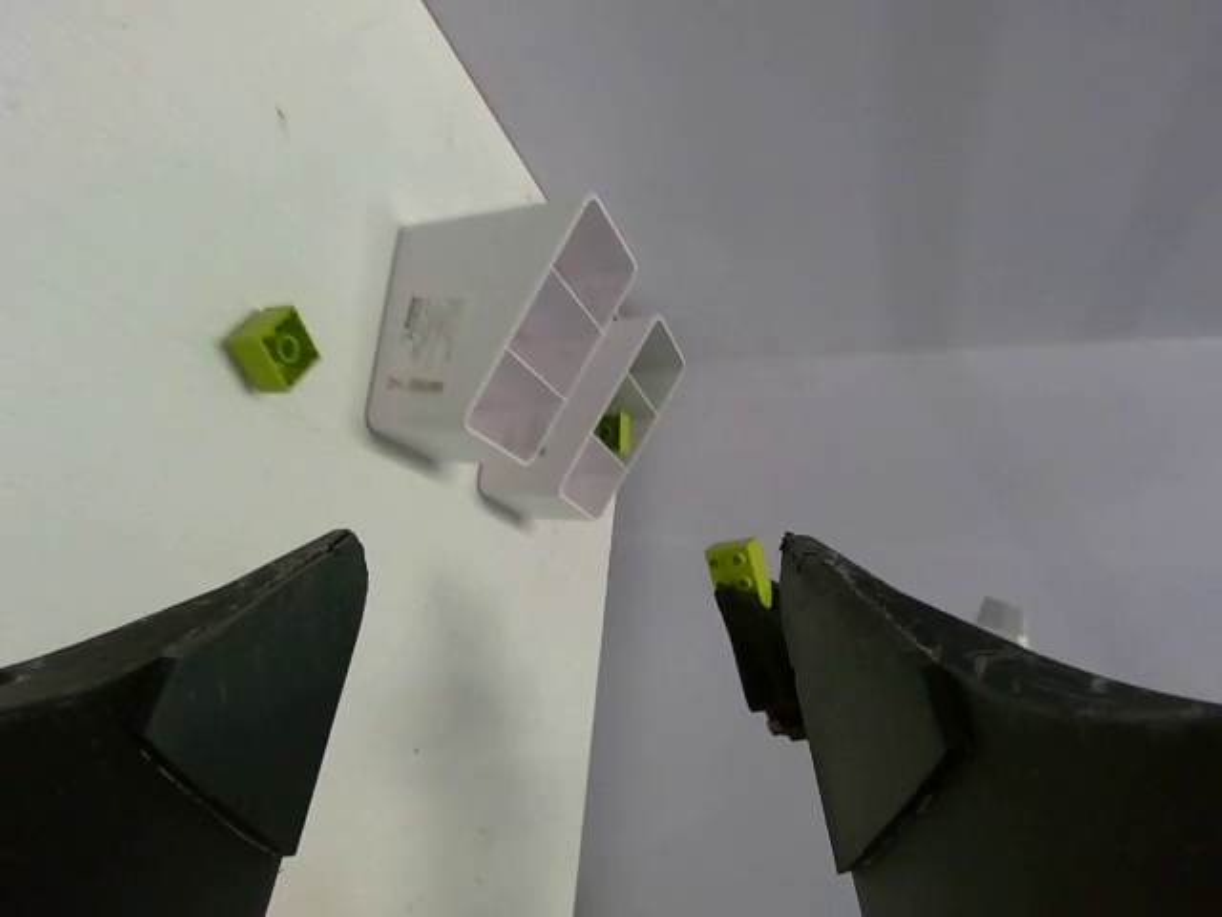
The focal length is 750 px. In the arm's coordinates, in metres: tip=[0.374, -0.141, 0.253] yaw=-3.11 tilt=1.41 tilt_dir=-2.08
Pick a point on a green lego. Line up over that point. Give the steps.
Green lego: pixel (273, 348)
Spot straight below the gripper: left of the picture
Gap right in the picture ≈ 0.145 m
Gap up in the picture ≈ 0.099 m
Picture right, in the arm's axes = (cos(yaw), sin(yaw)) = (cos(-3.11), sin(-3.11)) = (-1.000, -0.032)
Picture up, in the arm's axes = (-sin(yaw), cos(yaw)) = (0.032, -1.000)
Move = gap right · picture right + gap up · picture up = 0.145 · (-1.000, -0.032) + 0.099 · (0.032, -1.000) = (-0.142, -0.104) m
Target = tip + move = (0.374, -0.141) + (-0.142, -0.104) = (0.232, -0.245) m
Distance to move = √((-0.142)² + (-0.104)²) = 0.176 m
Lined up already (within 0.02 m)? 0.176 ≥ 0.02, so no
